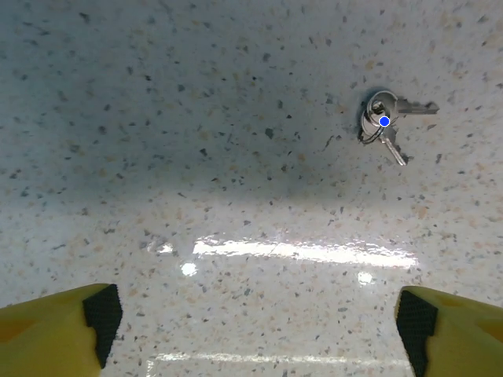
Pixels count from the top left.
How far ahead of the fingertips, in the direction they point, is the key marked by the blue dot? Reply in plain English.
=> Around 6 centimetres to go.
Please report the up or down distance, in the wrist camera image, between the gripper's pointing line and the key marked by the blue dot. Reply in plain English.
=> Go 4 centimetres up.
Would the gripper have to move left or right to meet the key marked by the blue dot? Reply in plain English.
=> Easy: right.
